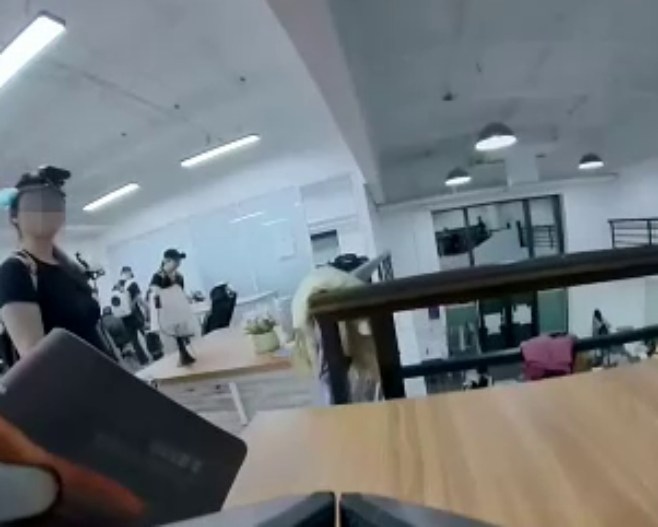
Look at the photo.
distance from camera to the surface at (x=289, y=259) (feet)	18.2
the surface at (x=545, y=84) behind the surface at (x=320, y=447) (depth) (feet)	11.9
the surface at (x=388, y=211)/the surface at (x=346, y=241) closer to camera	surface at (x=346, y=241)
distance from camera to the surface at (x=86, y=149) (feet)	14.9
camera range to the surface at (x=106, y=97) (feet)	11.9
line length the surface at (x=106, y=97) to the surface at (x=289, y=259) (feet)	11.6
